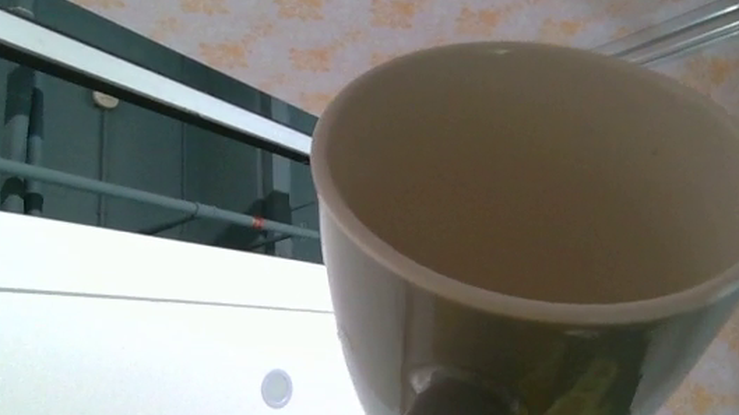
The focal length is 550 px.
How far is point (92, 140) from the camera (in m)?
2.123
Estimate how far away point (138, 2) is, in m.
0.519
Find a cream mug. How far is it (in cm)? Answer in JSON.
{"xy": [549, 220], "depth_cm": 14.3}
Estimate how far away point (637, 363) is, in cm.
7.9
